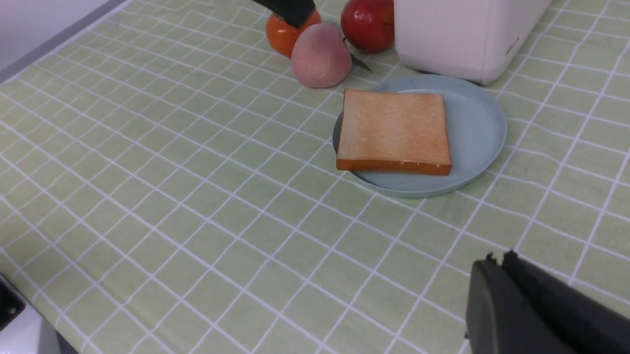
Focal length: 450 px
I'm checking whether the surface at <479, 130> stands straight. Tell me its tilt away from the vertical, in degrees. 79°
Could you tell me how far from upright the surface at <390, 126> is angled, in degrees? 85°
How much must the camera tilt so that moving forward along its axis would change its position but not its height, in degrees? 46°
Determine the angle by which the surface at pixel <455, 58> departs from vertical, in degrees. 3°
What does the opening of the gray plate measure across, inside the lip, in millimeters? 175 mm
